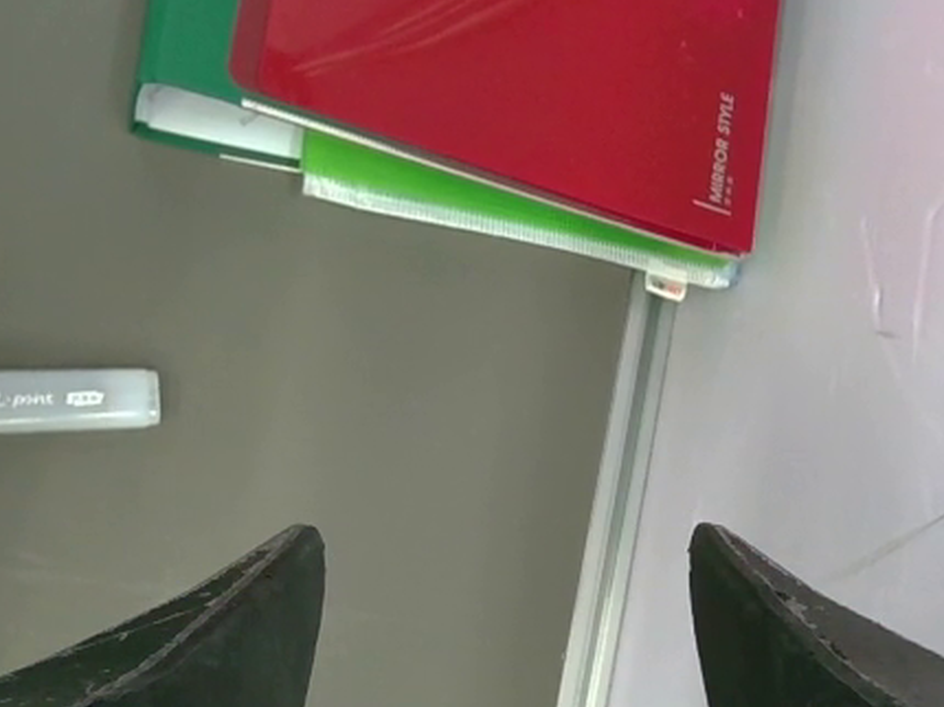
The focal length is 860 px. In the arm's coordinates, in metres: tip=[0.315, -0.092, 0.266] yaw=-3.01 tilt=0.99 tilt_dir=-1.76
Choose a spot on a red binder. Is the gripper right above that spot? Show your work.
Red binder: at (567, 49)
Going straight down, the gripper lands at: (263, 498)
Offset right in the image ≈ 0.110 m
Offset up in the image ≈ 0.193 m
Image right, in the arm's axes = (cos(yaw), sin(yaw)) = (cos(-3.01), sin(-3.01)) = (-0.991, -0.131)
Image up, in the arm's axes = (-sin(yaw), cos(yaw)) = (0.131, -0.991)
Move = offset right * image right + offset up * image up = 0.110 * (-0.991, -0.131) + 0.193 * (0.131, -0.991) = (-0.084, -0.206) m
Target = tip + move = (0.315, -0.092) + (-0.084, -0.206) = (0.231, -0.298) m
Length of the move = sqrt((-0.084)^2 + (-0.206)^2) = 0.222 m
Lined up (within 0.02 m)? 0.222 >= 0.02, so no
